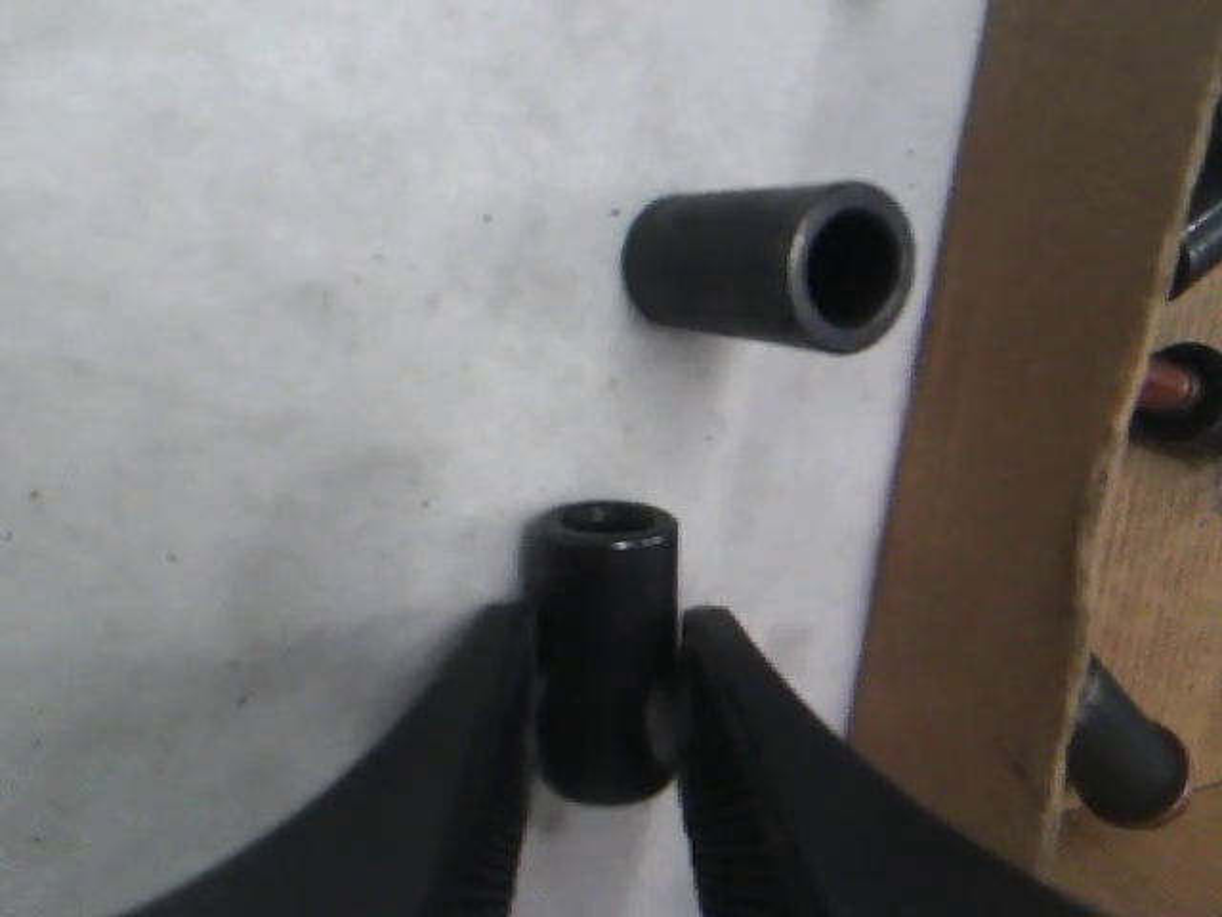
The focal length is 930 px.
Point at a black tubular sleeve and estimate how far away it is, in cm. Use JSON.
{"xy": [606, 570], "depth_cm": 10.6}
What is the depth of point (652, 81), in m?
0.11
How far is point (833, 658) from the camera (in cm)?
14.6
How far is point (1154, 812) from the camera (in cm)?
16.2
